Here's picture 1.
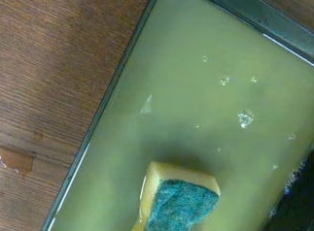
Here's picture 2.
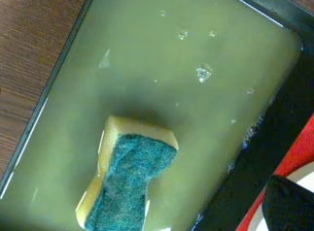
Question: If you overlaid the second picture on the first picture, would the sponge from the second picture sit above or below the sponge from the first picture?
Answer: above

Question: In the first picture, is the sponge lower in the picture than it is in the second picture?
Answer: yes

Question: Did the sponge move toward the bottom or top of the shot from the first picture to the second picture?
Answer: top

